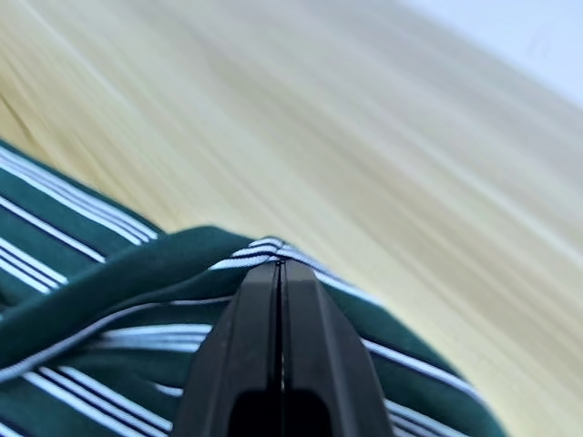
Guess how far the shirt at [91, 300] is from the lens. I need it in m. 0.113
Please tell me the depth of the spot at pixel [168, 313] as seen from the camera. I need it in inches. 4.6
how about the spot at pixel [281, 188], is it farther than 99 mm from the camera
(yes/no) yes
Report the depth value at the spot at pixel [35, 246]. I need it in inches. 5.0
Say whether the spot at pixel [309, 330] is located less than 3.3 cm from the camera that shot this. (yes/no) no
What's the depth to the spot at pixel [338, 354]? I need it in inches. 2.4
